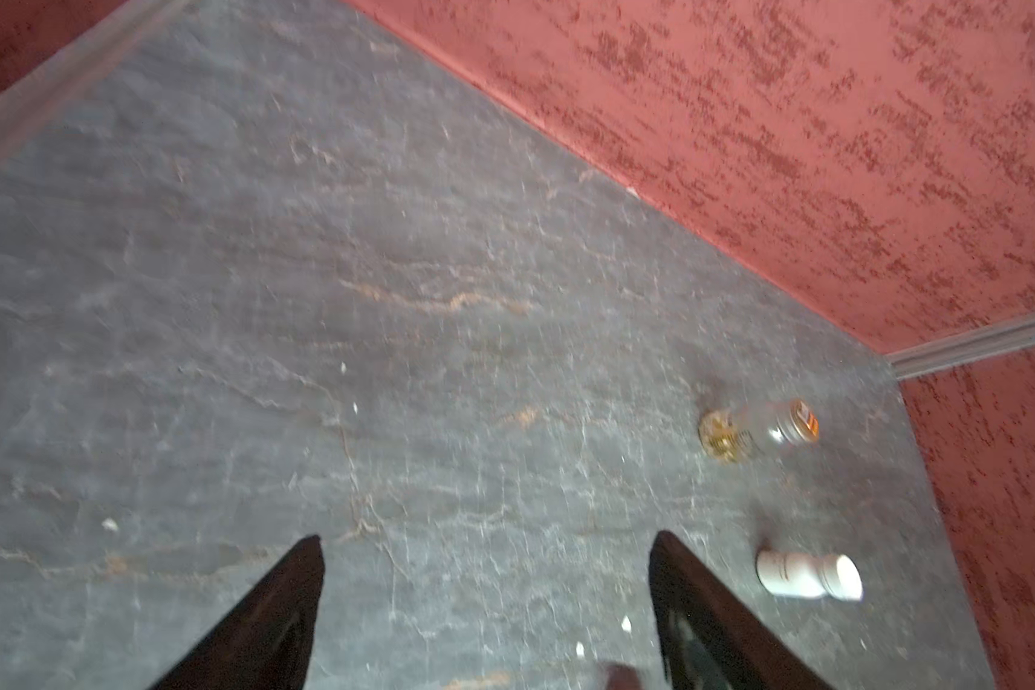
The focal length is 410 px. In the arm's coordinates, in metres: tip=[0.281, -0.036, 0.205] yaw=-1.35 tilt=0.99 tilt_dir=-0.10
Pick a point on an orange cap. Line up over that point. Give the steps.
Orange cap: at (805, 422)
Where the gripper would land: (339, 547)
Offset right in the image ≈ 0.381 m
Offset up in the image ≈ 0.091 m
Image right, in the arm's axes = (cos(yaw), sin(yaw)) = (cos(-1.35), sin(-1.35)) = (0.219, -0.976)
Image up, in the arm's axes = (-sin(yaw), cos(yaw)) = (0.976, 0.219)
Move = offset right * image right + offset up * image up = 0.381 * (0.219, -0.976) + 0.091 * (0.976, 0.219) = (0.172, -0.352) m
Goal = tip + move = (0.281, -0.036) + (0.172, -0.352) = (0.453, -0.388) m
Distance to move = sqrt(0.172^2 + (-0.352)^2) = 0.392 m
Lined up before moving (within 0.02 m)? 0.392 >= 0.02, so no
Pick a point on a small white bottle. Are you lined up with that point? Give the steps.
Small white bottle: at (808, 574)
Where the gripper would land: (339, 547)
Offset right in the image ≈ 0.405 m
Offset up in the image ≈ -0.025 m
Image right, in the arm's axes = (cos(yaw), sin(yaw)) = (cos(-1.35), sin(-1.35)) = (0.219, -0.976)
Image up, in the arm's axes = (-sin(yaw), cos(yaw)) = (0.976, 0.219)
Move = offset right * image right + offset up * image up = 0.405 * (0.219, -0.976) + (-0.025) * (0.976, 0.219) = (0.064, -0.401) m
Goal = tip + move = (0.281, -0.036) + (0.064, -0.401) = (0.345, -0.437) m
Distance to move = sqrt(0.064^2 + (-0.401)^2) = 0.406 m
Lined up (within 0.02 m)? 0.406 >= 0.02, so no
